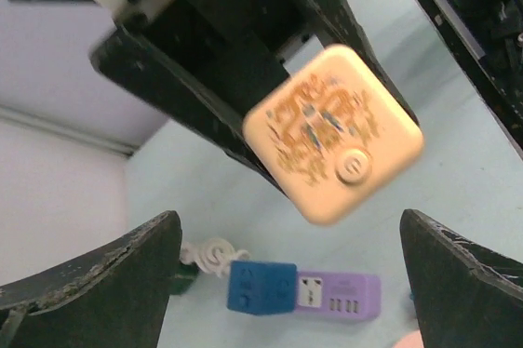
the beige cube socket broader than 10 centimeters No
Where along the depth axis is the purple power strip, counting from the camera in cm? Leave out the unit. 45.2
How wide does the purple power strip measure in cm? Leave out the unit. 4.9
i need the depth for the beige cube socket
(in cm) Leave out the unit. 15.6
